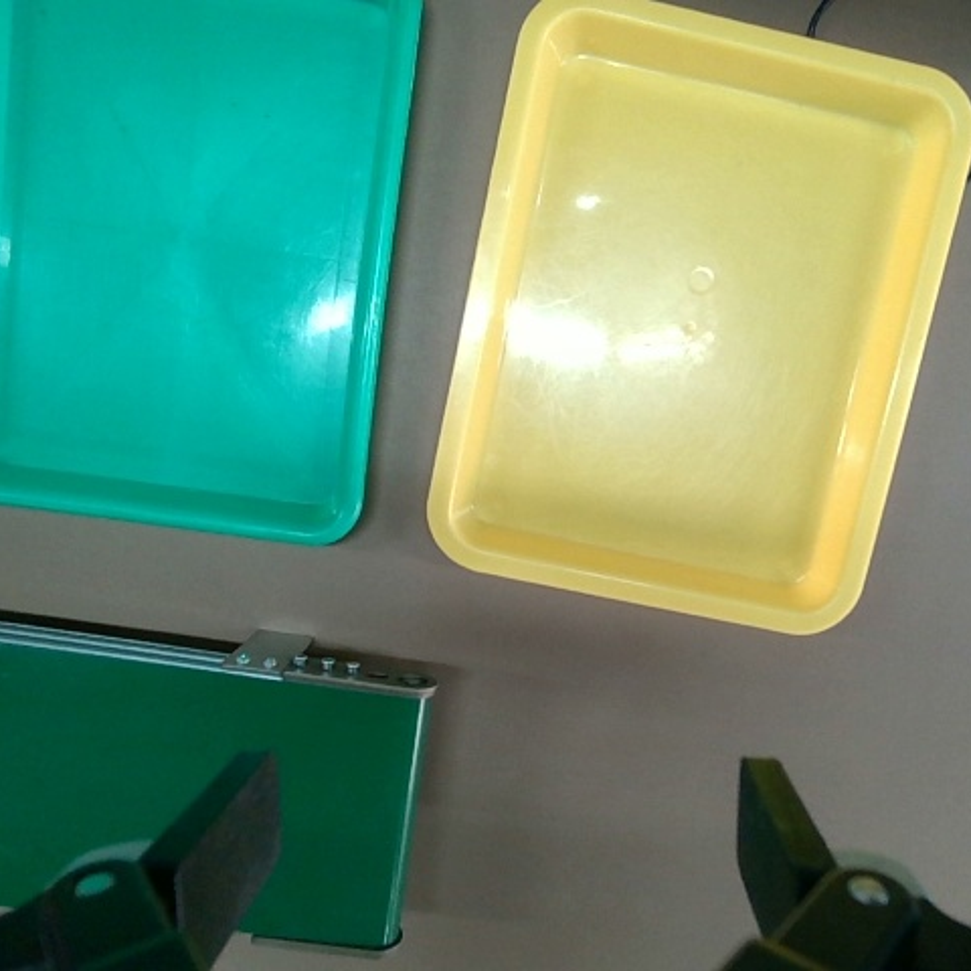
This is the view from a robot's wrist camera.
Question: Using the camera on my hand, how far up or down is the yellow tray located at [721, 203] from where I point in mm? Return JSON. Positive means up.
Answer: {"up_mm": 194}

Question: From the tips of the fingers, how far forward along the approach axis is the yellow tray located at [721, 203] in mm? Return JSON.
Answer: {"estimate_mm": 328}

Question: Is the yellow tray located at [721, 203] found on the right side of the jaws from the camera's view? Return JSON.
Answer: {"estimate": true}

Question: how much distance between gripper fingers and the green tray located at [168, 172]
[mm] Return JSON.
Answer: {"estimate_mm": 443}

